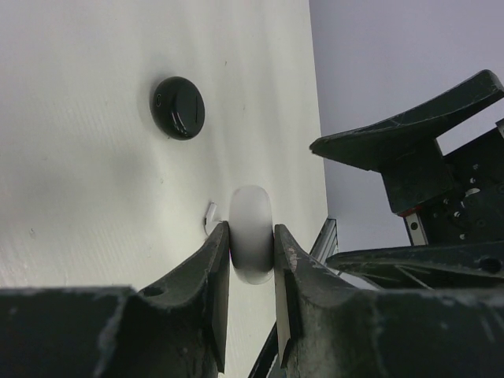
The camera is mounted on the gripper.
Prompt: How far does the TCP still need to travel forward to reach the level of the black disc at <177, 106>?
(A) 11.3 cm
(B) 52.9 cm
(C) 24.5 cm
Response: A

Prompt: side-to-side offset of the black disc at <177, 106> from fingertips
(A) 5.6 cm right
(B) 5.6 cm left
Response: B

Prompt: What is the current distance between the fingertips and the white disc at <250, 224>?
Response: 1.3 cm.

